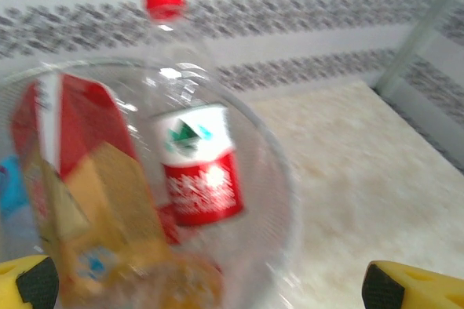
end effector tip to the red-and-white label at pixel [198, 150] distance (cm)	14
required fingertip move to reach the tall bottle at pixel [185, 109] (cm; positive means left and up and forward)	[2, 1, 16]
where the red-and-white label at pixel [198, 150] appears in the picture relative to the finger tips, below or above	above
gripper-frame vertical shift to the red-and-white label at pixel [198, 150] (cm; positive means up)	-2
